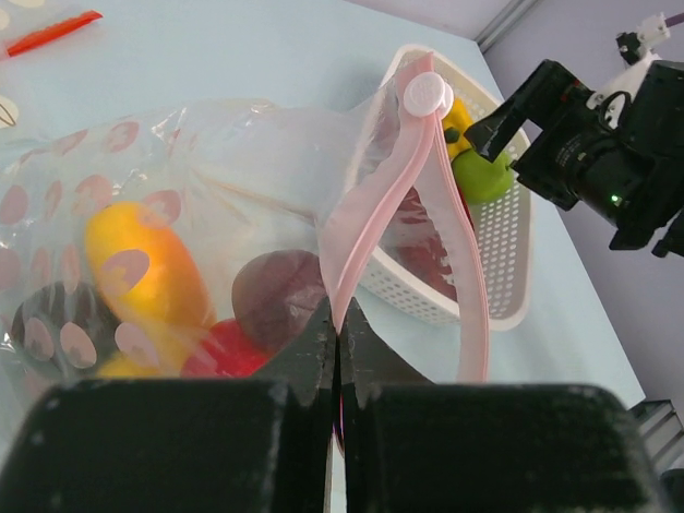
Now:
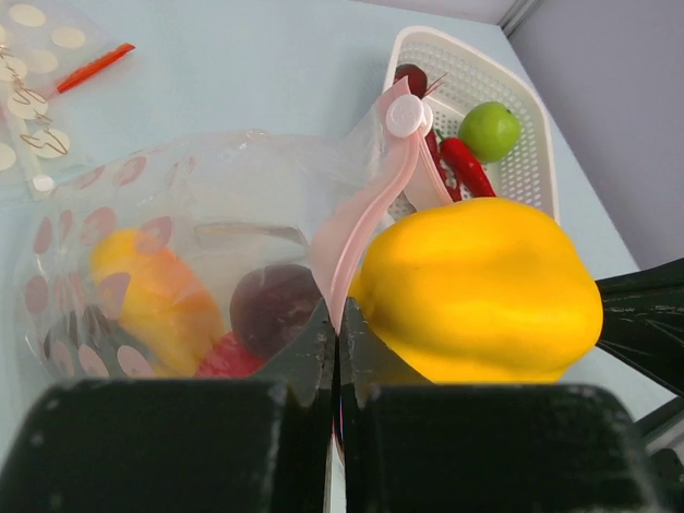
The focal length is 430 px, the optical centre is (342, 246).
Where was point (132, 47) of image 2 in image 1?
[99, 16]
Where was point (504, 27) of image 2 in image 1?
[480, 44]
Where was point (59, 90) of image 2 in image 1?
[9, 52]
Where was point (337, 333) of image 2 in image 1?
on the gripper
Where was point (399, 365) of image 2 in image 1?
on the gripper
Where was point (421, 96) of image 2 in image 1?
hidden
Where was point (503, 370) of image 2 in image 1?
hidden
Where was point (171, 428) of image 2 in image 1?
on the gripper
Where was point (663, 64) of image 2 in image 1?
hidden
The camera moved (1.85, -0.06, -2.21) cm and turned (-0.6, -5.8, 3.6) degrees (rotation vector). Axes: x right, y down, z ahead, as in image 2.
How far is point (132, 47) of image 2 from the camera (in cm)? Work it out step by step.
In image 1: (99, 16)
Lens distortion: small
With the camera's turn undone = (99, 16) rotated by (0.6, 5.8, -3.6) degrees = (139, 36)
Shift in y = 36 - 47 = -11 px
Pixels from centre = 36 - 246 = -210 px
Depth = (focal length * move down - pixels from centre * move ahead) / shift = (430 * (-0.06) - (-210) * (-2.21)) / (-11) = (-25.8 - 464.1) / (-11) = -489.9 / (-11) = 44.5 cm
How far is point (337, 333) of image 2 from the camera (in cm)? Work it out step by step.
In image 1: it moves with the camera, so can't triangulate
Depth by eye: about 11.0 cm
